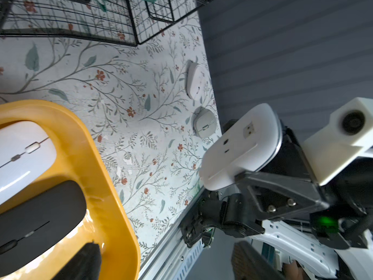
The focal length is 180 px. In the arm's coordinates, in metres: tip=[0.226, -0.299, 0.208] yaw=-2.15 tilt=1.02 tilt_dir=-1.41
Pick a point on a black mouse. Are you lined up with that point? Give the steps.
Black mouse: pixel (27, 226)
Spot straight below the gripper: (49, 212)
Offset right in the picture: about -0.019 m
Offset up in the picture: about -0.011 m
Picture right, in the arm's axes = (cos(yaw), sin(yaw)) = (cos(-2.15), sin(-2.15)) = (-0.547, -0.837)
Picture up, in the arm's axes = (-sin(yaw), cos(yaw)) = (0.837, -0.547)
Move = offset right * picture right + offset up * picture up = -0.019 * (-0.547, -0.837) + (-0.011) * (0.837, -0.547) = (0.001, 0.022) m
Target = tip + move = (0.226, -0.299) + (0.001, 0.022) = (0.227, -0.277) m
Length of the move = sqrt(0.001^2 + 0.022^2) = 0.022 m
Lined up (within 0.02 m)? 0.022 >= 0.02, so no
